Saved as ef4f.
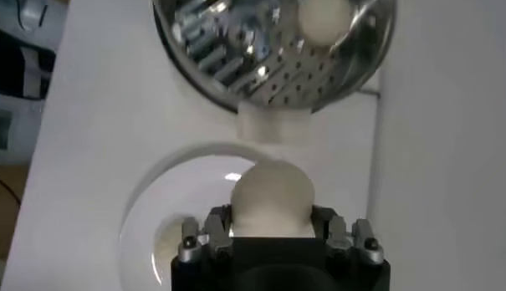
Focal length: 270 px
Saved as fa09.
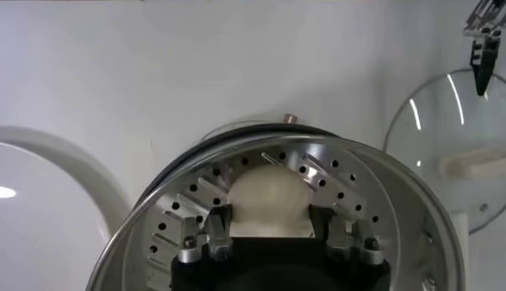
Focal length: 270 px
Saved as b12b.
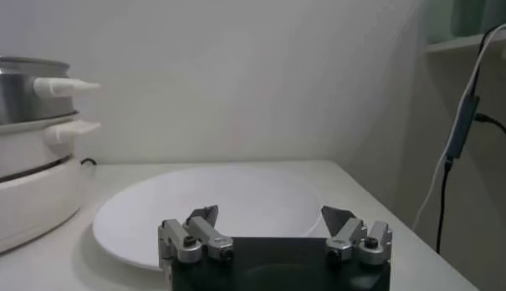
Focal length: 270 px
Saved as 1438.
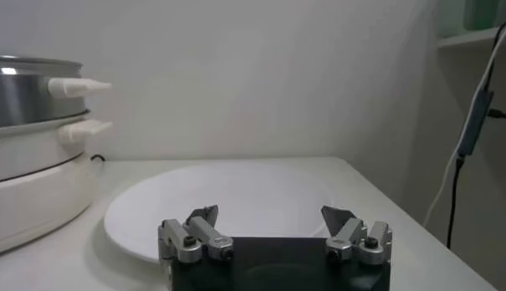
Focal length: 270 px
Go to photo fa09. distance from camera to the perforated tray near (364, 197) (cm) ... 27.8
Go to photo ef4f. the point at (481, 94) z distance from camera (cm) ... 37.4
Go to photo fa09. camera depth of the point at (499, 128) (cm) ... 45.8
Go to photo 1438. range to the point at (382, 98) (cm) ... 66.6
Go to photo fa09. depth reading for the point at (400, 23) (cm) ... 41.0
